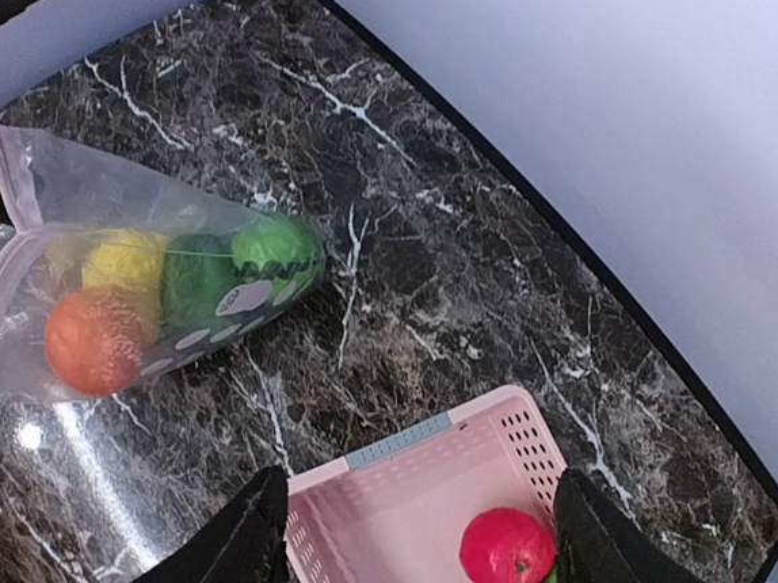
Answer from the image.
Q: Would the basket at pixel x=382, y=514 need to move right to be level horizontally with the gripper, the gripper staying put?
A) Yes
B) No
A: A
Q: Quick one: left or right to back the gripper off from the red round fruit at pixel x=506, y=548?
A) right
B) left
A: B
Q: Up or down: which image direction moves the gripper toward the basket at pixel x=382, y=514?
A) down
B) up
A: A
